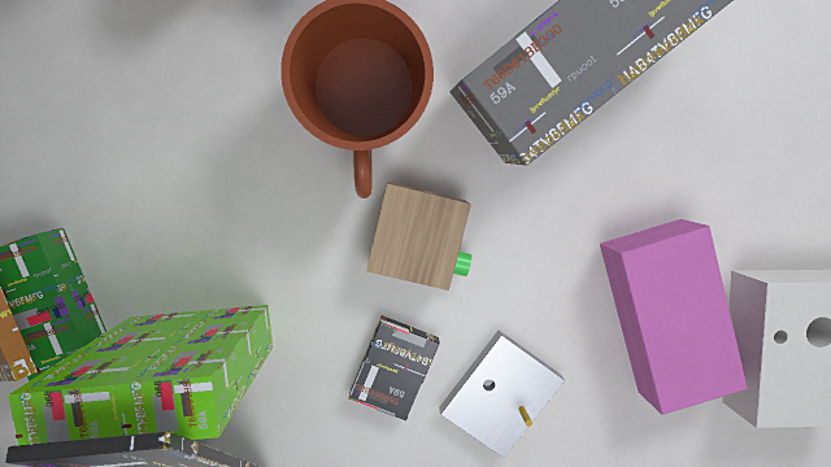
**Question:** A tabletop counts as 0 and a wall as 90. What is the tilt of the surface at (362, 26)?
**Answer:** 85°.

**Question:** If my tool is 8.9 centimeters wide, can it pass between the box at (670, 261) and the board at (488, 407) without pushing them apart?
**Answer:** No.

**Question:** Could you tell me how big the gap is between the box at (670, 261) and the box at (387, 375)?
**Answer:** 13.8 centimeters.

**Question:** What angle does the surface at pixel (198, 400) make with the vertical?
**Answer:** 90°.

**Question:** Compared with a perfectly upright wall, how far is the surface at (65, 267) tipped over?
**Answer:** 0°.

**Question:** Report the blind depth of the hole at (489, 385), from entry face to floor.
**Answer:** 1.1 centimeters.

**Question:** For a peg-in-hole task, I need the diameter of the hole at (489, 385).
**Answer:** 0.9 centimeters.

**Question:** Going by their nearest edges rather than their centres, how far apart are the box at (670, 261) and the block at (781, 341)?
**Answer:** 0.7 centimeters.

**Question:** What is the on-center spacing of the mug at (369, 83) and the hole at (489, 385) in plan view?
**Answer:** 24.0 centimeters.

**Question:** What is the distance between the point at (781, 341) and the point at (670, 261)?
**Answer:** 10.3 centimeters.

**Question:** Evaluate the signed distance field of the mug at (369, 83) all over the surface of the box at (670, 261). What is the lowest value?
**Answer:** 16.8 centimeters.

